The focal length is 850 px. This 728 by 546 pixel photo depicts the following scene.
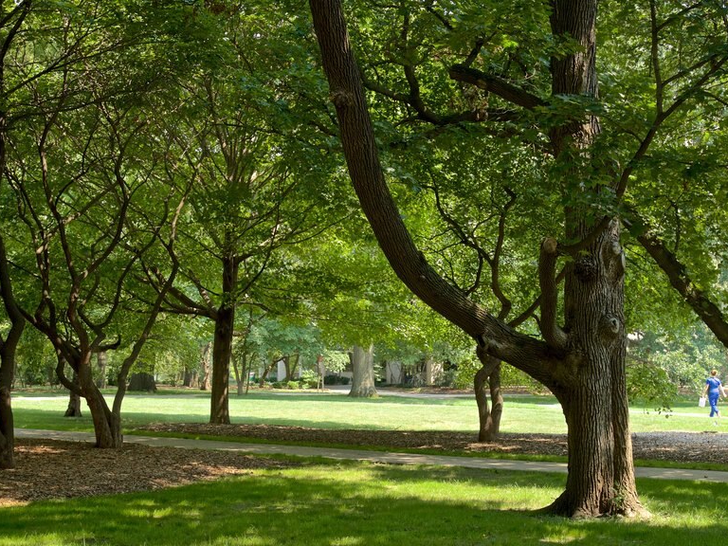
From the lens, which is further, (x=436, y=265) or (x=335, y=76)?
(x=436, y=265)

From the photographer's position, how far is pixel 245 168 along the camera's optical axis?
698 inches

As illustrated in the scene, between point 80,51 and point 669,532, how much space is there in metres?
9.41

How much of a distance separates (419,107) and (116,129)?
4656 millimetres

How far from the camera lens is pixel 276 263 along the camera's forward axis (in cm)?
1834

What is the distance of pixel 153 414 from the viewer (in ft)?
92.5

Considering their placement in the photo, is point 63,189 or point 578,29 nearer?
point 578,29

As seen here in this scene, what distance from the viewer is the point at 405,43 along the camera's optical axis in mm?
10979

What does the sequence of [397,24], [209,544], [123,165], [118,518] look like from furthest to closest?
[123,165]
[397,24]
[118,518]
[209,544]

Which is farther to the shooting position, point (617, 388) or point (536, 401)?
point (536, 401)

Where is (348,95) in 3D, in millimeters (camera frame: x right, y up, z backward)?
(-134, 1526, -7256)

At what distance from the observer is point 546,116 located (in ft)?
26.3

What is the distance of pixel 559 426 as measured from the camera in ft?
81.3

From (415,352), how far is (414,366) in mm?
18473

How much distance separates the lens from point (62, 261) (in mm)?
16590

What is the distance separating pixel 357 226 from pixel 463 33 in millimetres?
7879

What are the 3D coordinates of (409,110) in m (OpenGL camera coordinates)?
(0.67, 2.43, -12.61)

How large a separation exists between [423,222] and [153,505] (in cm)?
1133

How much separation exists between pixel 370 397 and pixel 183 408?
53.3 feet

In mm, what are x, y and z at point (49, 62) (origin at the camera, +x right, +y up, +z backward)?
(-4423, 2969, -11954)

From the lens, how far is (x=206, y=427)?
19.5m

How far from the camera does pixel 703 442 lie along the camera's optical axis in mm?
18440

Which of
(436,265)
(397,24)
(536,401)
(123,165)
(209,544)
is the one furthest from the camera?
(536,401)
